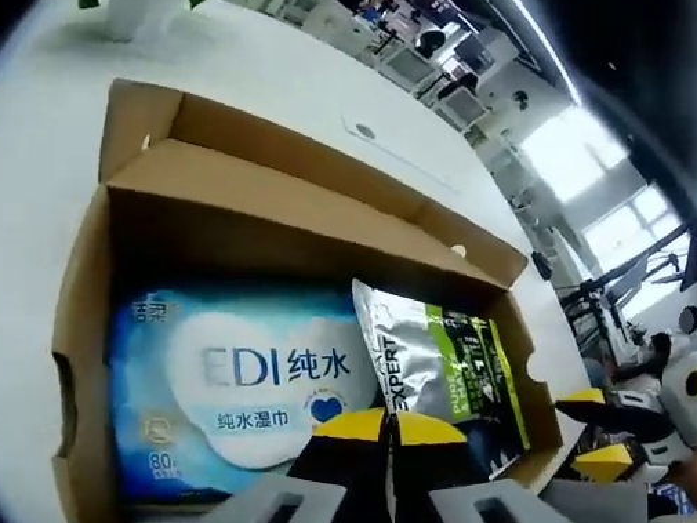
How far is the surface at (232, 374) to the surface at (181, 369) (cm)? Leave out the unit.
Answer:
2.4
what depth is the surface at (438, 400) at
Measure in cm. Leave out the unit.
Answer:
13.4
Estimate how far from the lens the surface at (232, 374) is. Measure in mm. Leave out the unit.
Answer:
116
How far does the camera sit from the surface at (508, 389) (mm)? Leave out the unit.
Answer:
176
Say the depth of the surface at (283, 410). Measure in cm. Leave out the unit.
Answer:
11.9
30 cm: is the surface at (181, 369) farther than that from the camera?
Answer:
No
